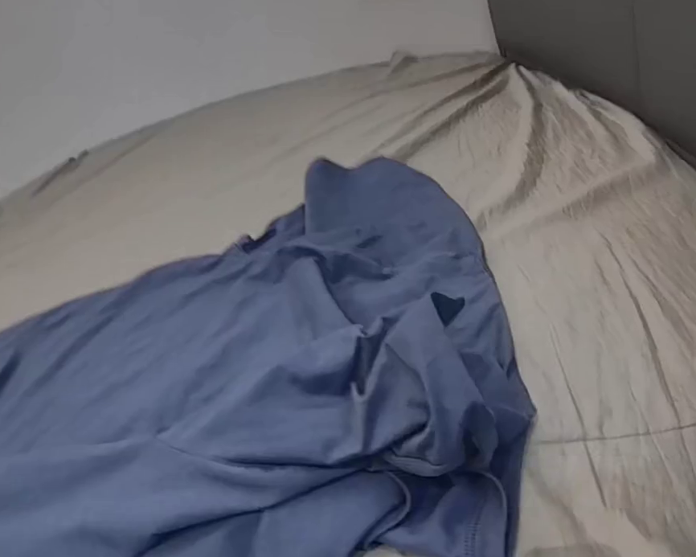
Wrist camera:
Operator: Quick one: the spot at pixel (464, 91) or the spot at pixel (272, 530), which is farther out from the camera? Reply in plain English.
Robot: It would be the spot at pixel (464, 91).
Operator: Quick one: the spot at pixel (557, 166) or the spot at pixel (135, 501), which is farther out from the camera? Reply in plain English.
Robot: It would be the spot at pixel (557, 166).
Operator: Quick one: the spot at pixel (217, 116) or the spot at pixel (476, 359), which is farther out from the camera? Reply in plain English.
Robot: It would be the spot at pixel (217, 116).
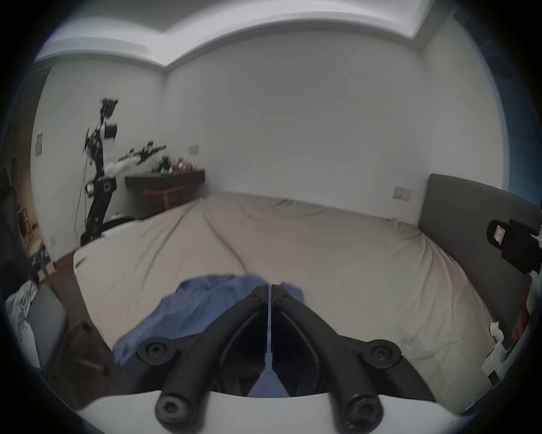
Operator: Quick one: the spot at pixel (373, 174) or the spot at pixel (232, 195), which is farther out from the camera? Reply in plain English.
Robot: It would be the spot at pixel (232, 195).
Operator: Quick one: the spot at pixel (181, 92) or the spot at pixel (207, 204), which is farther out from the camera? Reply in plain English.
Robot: It would be the spot at pixel (181, 92).
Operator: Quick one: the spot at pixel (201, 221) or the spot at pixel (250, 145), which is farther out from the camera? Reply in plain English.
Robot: It would be the spot at pixel (250, 145).
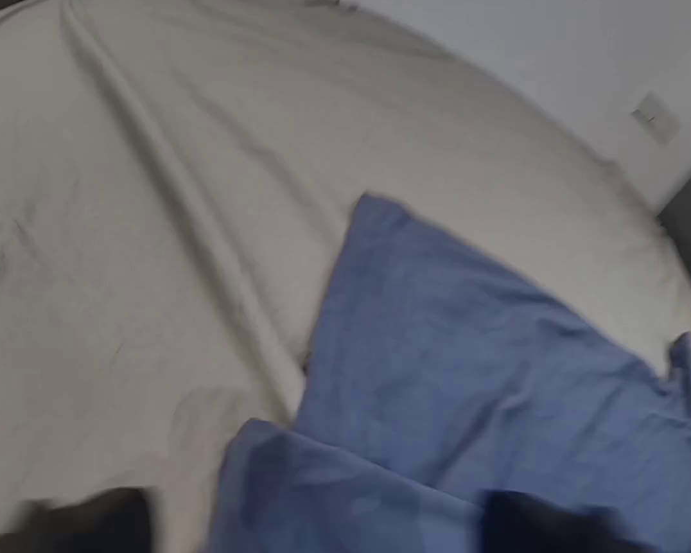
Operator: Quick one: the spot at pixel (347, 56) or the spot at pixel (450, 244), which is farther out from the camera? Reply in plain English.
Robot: It would be the spot at pixel (347, 56).
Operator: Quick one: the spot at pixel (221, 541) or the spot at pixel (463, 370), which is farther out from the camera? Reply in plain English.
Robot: It would be the spot at pixel (463, 370).
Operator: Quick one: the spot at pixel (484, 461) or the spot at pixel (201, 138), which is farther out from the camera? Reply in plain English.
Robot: It would be the spot at pixel (201, 138).
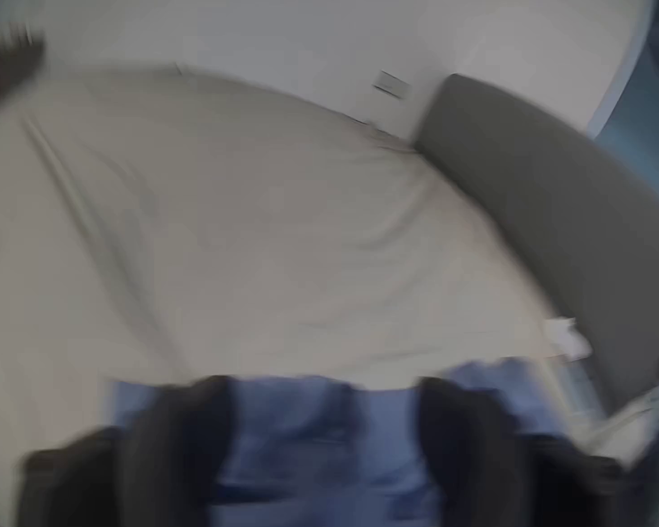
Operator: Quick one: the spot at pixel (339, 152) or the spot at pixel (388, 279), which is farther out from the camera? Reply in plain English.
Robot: It would be the spot at pixel (339, 152).
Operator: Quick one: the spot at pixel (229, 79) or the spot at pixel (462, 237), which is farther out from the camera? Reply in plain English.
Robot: It would be the spot at pixel (229, 79).
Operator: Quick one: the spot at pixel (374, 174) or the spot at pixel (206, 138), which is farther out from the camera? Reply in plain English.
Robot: It would be the spot at pixel (374, 174).
